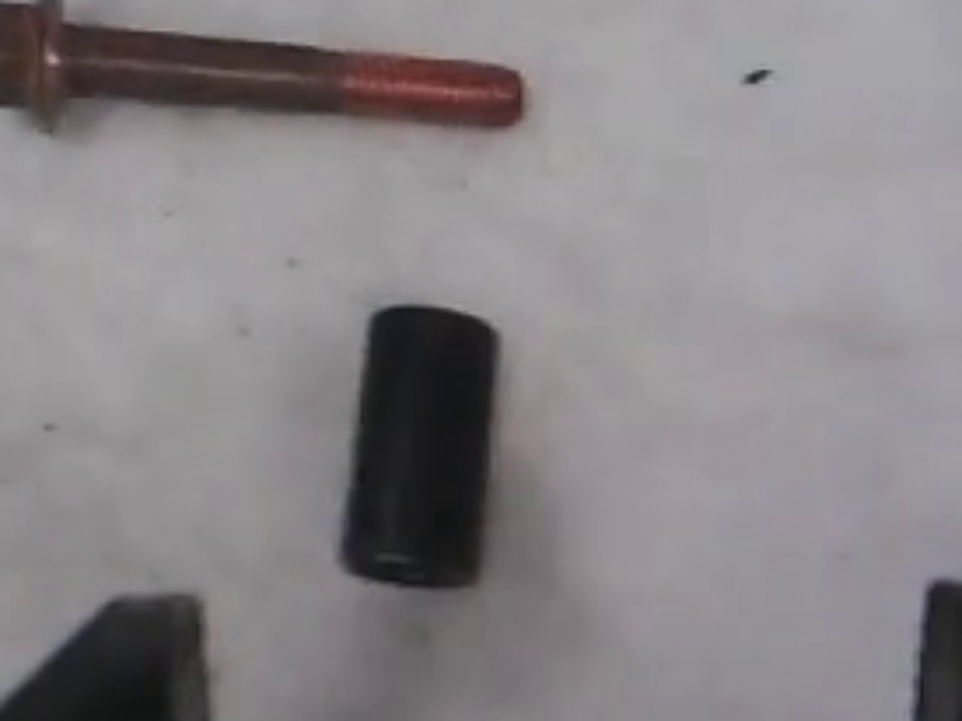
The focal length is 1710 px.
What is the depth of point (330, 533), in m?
0.224
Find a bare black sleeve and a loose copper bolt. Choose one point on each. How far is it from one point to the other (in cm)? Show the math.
Bare black sleeve: at (418, 442), depth ≈ 21.6 cm
Loose copper bolt: at (250, 68), depth ≈ 23.4 cm
Gap across the image ≈ 5.5 cm
Depth gap = 23.4 - 21.6 = 1.8 cm
Distance = √(gap across the image² + depth gap²) = √(5.5² + 1.8²) = 5.8 cm
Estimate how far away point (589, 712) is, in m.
0.223
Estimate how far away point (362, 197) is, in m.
0.241
